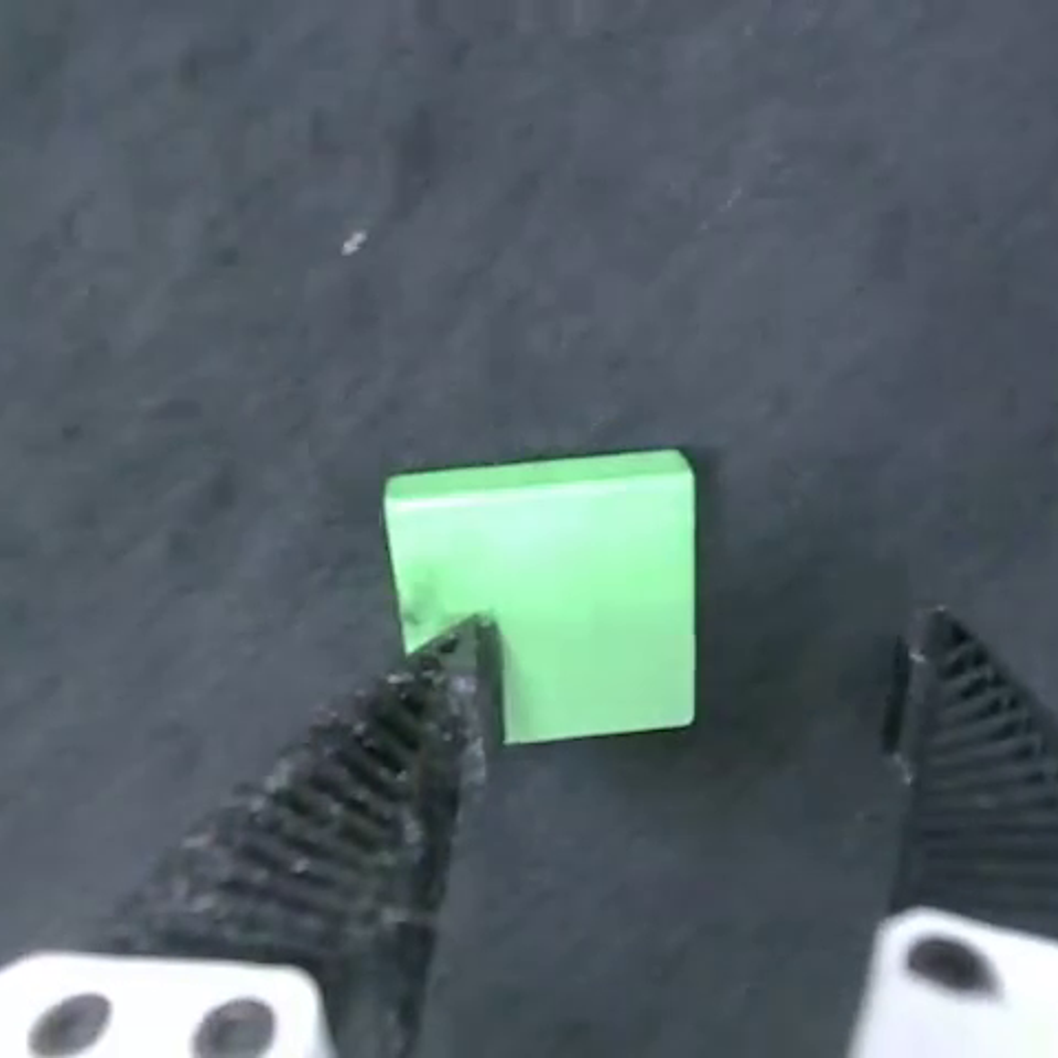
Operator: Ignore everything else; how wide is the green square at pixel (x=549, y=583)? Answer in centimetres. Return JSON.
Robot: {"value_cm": 3.5}
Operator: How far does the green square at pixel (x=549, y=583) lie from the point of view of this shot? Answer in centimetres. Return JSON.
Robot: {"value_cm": 11.7}
